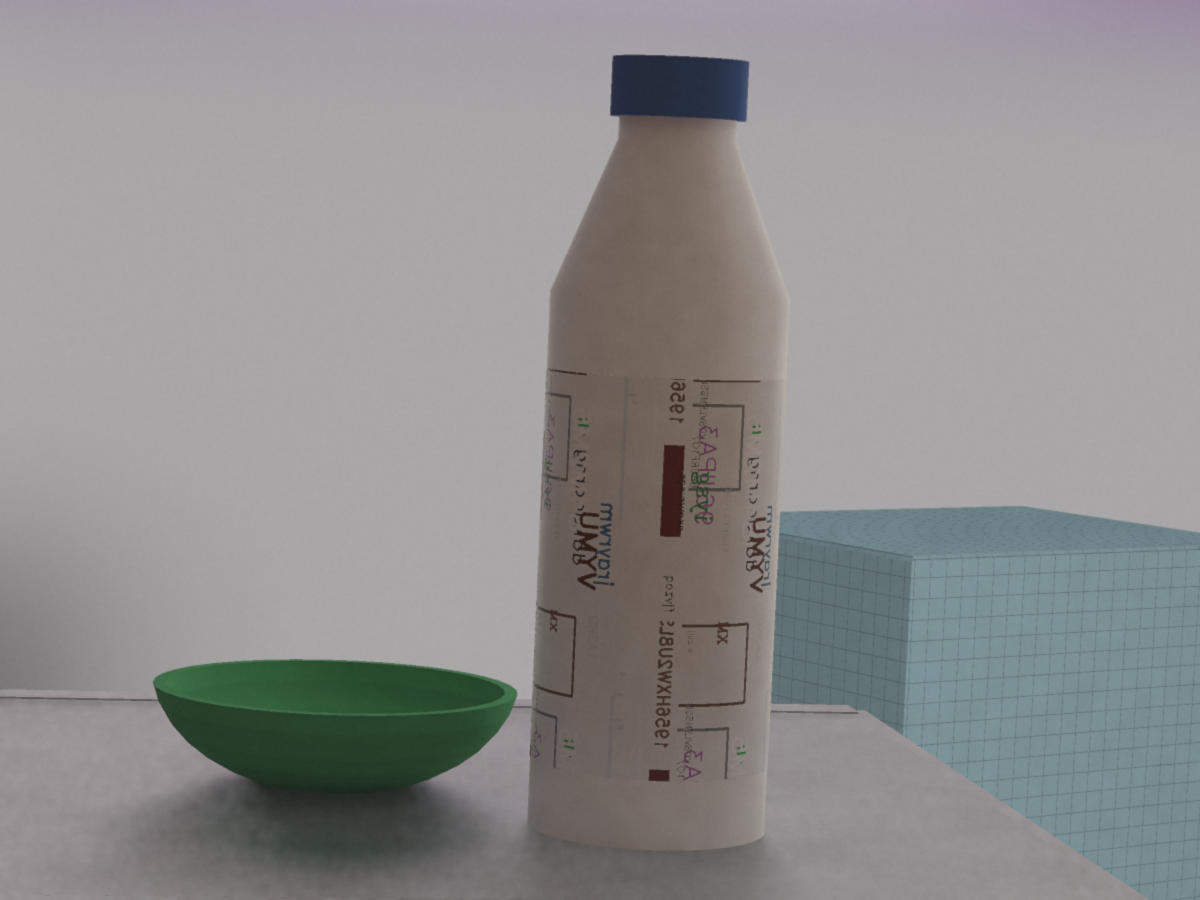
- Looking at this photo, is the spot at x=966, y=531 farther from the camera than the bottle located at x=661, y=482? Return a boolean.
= True
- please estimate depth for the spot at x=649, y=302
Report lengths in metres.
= 0.69
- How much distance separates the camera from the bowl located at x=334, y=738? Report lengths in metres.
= 0.72
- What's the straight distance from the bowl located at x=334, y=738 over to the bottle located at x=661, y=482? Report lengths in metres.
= 0.10
